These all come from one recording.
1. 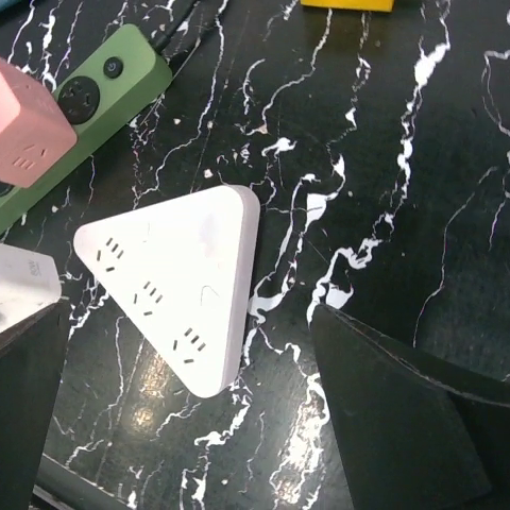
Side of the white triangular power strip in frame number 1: left.
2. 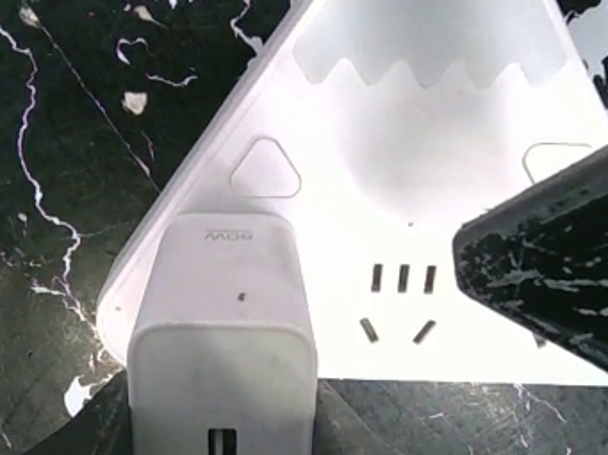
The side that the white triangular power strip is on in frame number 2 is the right.
